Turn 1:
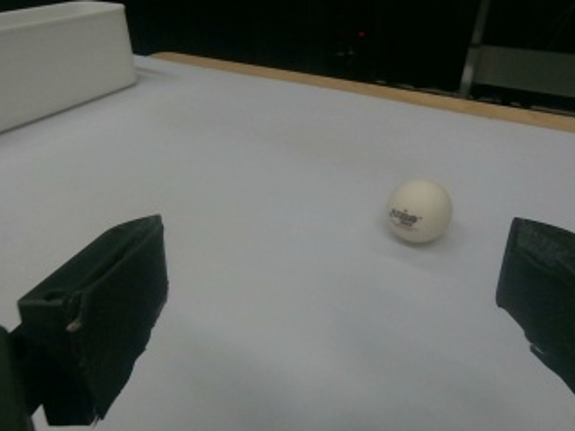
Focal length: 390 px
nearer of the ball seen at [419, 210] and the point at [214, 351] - the point at [214, 351]
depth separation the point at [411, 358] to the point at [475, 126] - 8.0 inches
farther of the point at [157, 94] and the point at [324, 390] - the point at [157, 94]
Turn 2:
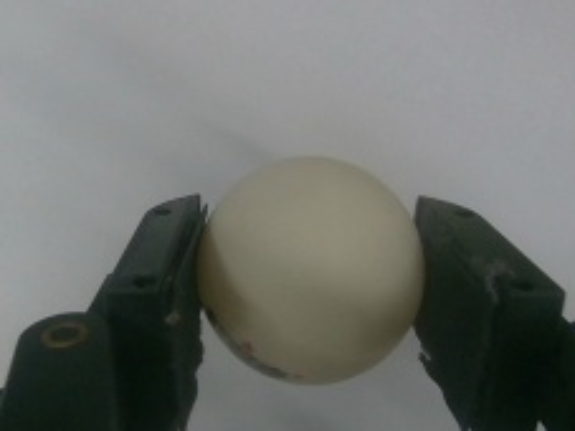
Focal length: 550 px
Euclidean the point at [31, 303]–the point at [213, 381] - 2.4 inches
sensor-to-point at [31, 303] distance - 6.6 inches
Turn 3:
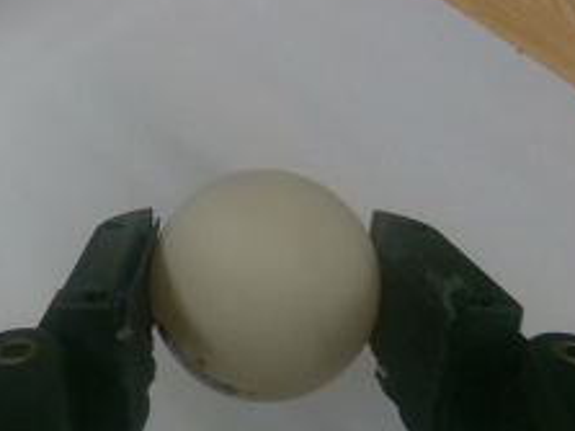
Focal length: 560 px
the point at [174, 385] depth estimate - 8.1 inches
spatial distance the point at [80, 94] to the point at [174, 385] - 5.7 inches
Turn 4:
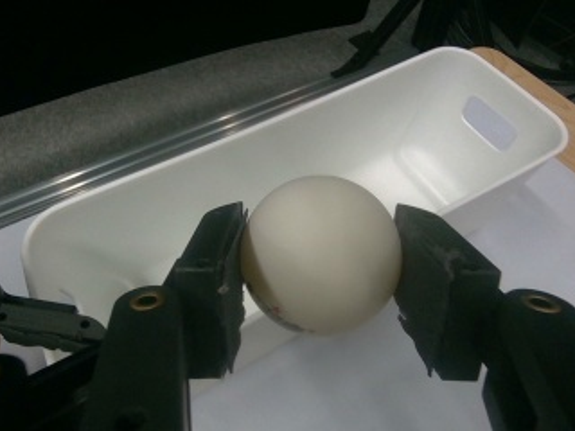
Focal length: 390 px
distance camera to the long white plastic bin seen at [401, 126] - 11.9 inches
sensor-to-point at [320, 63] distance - 54.1 inches
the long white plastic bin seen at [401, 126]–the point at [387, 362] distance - 6.8 inches
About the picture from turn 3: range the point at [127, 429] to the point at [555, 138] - 11.0 inches
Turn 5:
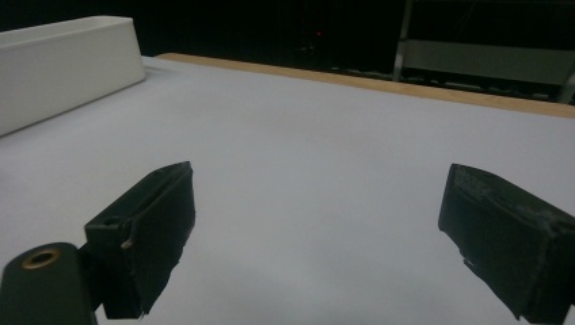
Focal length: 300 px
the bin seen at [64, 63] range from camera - 15.1 inches
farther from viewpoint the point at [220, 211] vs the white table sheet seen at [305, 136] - the white table sheet seen at [305, 136]
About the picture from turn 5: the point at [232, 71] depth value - 20.7 inches
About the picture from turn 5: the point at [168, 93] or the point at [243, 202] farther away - the point at [168, 93]
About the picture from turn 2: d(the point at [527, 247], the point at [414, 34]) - 3.7 inches
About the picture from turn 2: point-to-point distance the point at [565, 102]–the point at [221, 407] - 7.0 inches
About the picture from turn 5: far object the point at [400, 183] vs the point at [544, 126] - the point at [544, 126]
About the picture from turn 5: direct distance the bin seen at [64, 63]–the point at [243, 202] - 13.1 inches
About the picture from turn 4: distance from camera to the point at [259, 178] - 9.9 inches
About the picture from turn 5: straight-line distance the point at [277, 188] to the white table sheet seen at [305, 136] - 3.7 inches
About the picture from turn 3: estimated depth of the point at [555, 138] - 11.8 inches
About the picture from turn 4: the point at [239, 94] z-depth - 51.1 inches
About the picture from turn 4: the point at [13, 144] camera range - 46.7 inches
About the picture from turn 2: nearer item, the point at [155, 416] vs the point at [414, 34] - the point at [155, 416]
